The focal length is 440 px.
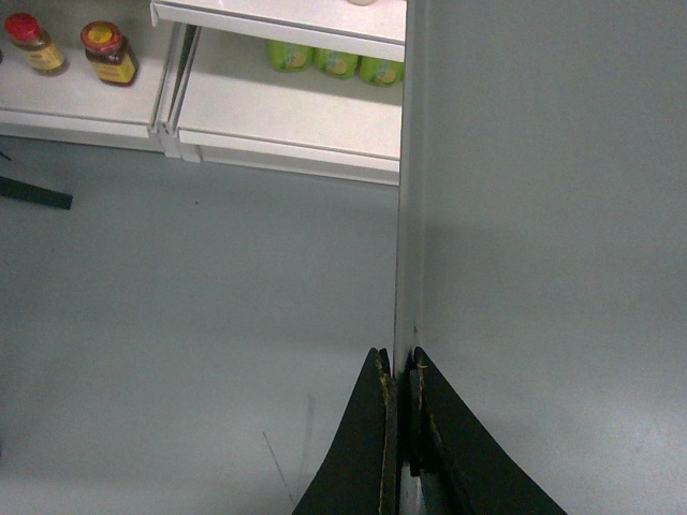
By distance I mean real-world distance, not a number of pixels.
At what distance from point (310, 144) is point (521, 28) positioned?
80.8 centimetres

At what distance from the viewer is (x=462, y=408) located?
7.7 cm

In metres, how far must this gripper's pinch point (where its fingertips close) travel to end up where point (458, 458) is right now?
0.035

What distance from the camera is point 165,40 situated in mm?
913

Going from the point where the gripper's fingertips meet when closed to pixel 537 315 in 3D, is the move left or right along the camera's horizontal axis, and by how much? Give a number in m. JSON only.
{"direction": "right", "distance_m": 0.039}

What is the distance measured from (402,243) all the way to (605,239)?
68 mm

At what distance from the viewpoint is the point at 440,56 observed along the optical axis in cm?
12.7

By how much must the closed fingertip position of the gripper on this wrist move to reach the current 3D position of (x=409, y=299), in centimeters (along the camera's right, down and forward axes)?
(0.3, -1.5, -0.8)

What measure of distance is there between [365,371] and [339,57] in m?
0.895

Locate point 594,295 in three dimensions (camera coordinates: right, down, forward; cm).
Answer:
(6.5, 0.8, 11.6)

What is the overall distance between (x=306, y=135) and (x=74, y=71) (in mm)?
484

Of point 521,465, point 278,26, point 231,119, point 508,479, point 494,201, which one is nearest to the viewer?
point 508,479

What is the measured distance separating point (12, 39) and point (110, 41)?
158 mm

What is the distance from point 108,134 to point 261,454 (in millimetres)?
722

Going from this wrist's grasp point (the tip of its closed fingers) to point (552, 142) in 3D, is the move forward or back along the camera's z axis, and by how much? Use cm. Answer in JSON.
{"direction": "forward", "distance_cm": 2.4}

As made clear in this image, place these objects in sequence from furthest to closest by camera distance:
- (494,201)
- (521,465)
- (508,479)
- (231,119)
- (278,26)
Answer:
(231,119), (278,26), (494,201), (521,465), (508,479)

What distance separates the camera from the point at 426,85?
0.404ft

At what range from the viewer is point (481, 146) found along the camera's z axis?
122mm

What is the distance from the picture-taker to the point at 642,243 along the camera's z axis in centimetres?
12.2

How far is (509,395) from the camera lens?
0.106 meters

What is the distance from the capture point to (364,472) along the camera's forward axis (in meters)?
0.064

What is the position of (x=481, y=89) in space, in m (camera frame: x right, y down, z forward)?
(0.037, -0.052, 0.126)

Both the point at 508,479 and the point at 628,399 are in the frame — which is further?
the point at 628,399

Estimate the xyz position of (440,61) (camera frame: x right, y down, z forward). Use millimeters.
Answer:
(25, -60, 127)

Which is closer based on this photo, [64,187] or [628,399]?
[628,399]

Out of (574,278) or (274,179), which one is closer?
(574,278)

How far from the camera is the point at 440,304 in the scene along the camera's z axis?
11.0cm
